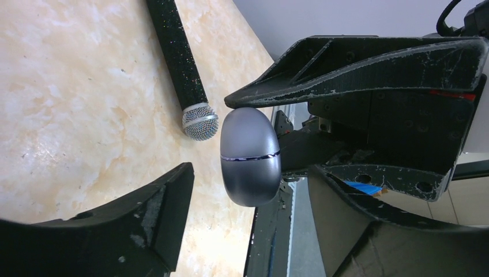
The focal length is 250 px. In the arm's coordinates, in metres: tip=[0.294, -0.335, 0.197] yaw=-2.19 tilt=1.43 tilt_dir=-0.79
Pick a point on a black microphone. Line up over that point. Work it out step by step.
Black microphone: pixel (199, 121)
Going straight down, the gripper lands at: (110, 209)
Error right in the picture: about 0.068 m
Error up in the picture: about 0.121 m
Picture right, in the arm's axes = (cos(yaw), sin(yaw)) = (cos(-2.19), sin(-2.19)) = (-0.580, -0.814)
Picture up, in the arm's axes = (-sin(yaw), cos(yaw)) = (0.814, -0.580)
Move = error right * picture right + error up * picture up = 0.068 * (-0.580, -0.814) + 0.121 * (0.814, -0.580) = (0.059, -0.126) m
Goal = tip + move = (0.294, -0.335) + (0.059, -0.126) = (0.353, -0.461) m
Length of the move = sqrt(0.059^2 + (-0.126)^2) = 0.139 m
Lined up already (within 0.02 m)? 0.139 >= 0.02, so no
